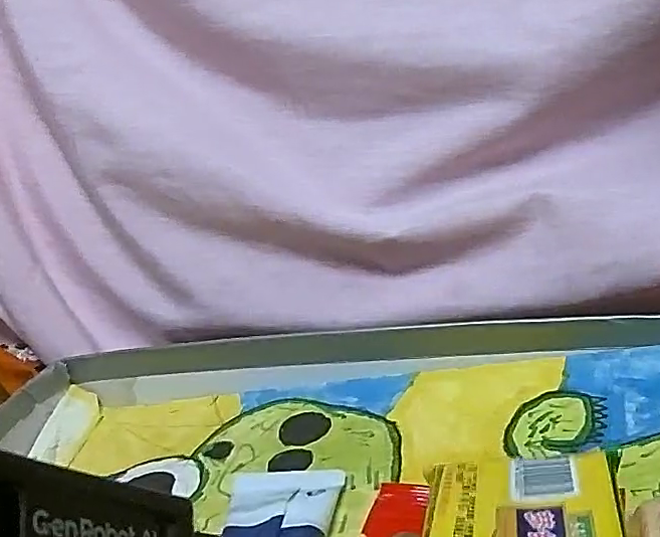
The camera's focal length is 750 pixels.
Comparing the point at (420, 454) with the point at (528, 519), the object at greater depth is the point at (420, 454).
Of the point at (555, 81) and the point at (300, 514), the camera is farther from the point at (555, 81).
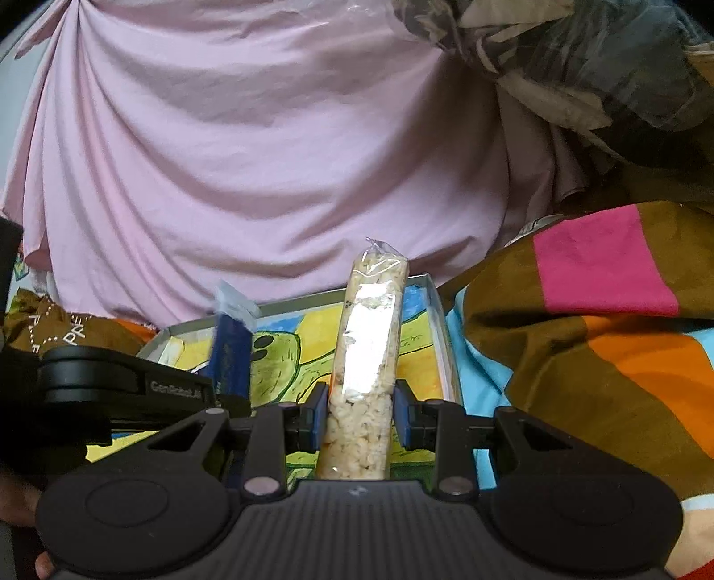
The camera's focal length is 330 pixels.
Comparing the point at (409, 418) with the point at (267, 236), the object at greater depth is the point at (267, 236).
Of the point at (525, 323) and the point at (383, 182), the camera is farther from the point at (383, 182).
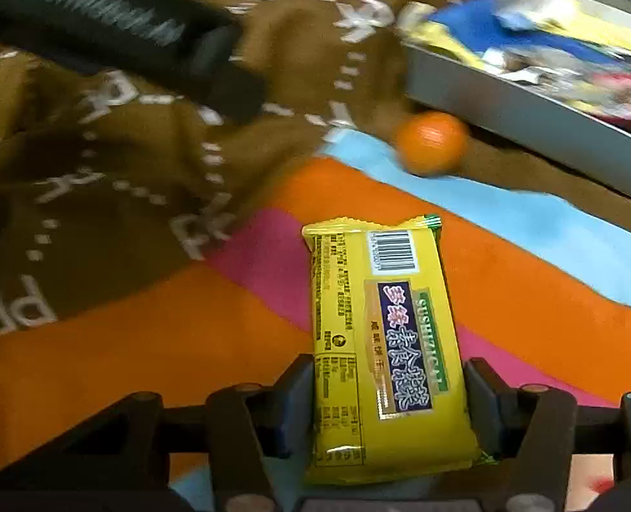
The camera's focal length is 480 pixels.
Comparing the point at (151, 293) with the point at (423, 333), the object at greater depth is the point at (151, 293).
Of the point at (281, 64) and the point at (426, 218), the camera is farther from the point at (281, 64).
